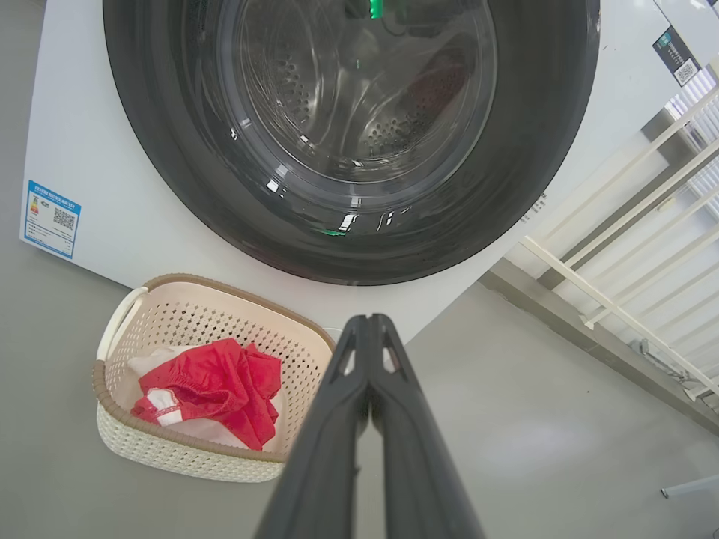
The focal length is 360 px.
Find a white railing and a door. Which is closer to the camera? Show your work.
White railing: at (688, 247), depth ~ 150.6 cm
Door: at (350, 112), depth ~ 44.8 cm
Depths: 44.8 < 150.6
Answer: door
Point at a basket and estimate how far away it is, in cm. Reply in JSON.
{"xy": [185, 453], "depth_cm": 36.8}
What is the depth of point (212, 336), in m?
0.555
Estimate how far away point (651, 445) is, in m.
1.358
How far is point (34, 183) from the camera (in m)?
0.450
